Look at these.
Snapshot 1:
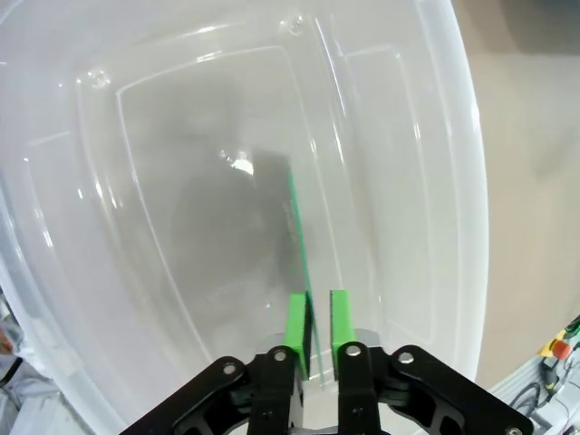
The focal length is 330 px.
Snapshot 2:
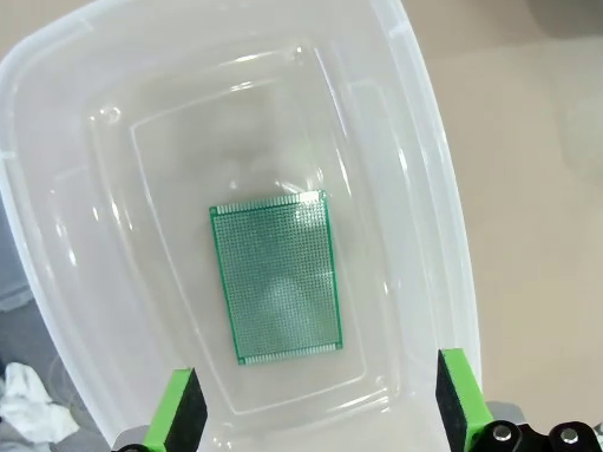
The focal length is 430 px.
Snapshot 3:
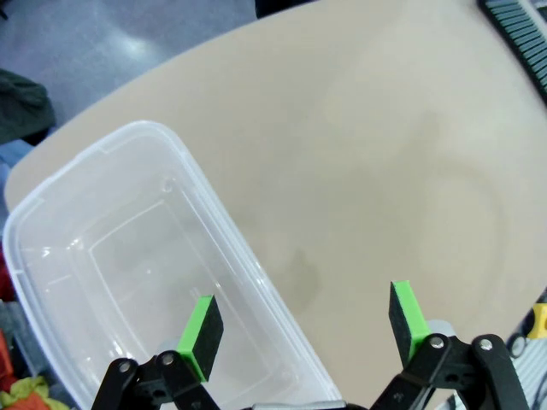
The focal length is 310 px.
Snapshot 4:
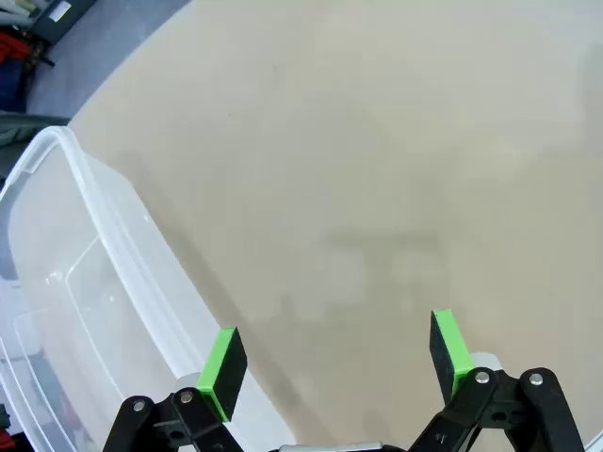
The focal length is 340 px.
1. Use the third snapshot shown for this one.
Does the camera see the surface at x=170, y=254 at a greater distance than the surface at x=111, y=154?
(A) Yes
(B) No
(A)
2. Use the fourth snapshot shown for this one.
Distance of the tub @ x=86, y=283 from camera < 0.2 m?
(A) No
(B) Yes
(A)
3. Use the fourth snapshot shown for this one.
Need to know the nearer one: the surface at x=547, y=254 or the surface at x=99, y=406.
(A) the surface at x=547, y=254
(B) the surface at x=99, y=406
(A)
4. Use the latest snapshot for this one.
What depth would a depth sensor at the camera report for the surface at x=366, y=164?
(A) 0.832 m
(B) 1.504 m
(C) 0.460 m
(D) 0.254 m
(D)
